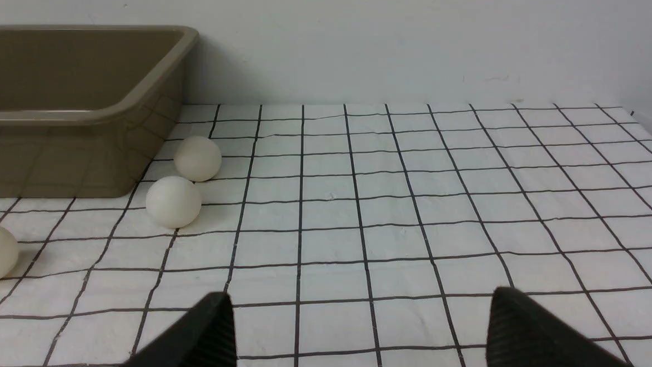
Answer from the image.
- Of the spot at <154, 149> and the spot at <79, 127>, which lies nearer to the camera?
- the spot at <79, 127>
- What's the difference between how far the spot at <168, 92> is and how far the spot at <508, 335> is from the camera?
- 396 millimeters
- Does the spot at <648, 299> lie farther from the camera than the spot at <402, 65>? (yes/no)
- no
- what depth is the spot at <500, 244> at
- 371 millimeters
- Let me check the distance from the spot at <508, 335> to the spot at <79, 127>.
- 354 millimeters
